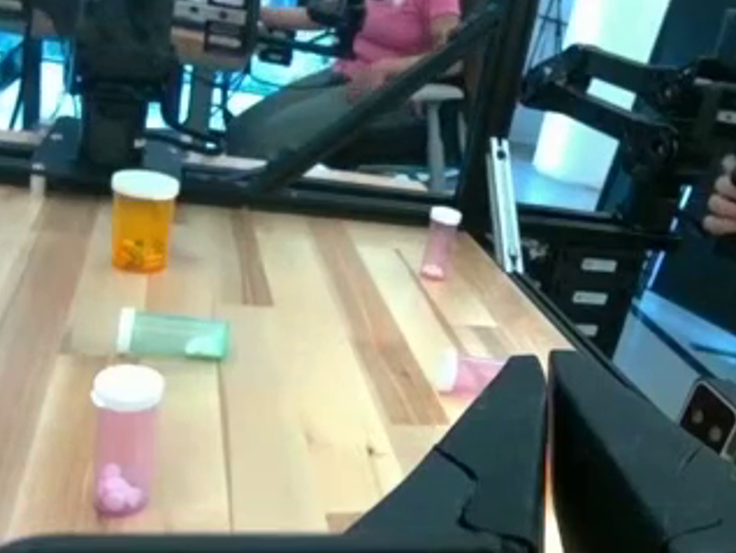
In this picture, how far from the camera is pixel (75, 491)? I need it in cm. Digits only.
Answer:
36.1
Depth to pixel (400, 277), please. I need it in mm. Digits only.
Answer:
664
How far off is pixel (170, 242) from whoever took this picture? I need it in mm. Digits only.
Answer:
646
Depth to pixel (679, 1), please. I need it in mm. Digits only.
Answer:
3214
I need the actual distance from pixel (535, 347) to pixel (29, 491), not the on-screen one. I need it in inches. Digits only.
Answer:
14.3
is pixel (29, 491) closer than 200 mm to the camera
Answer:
no
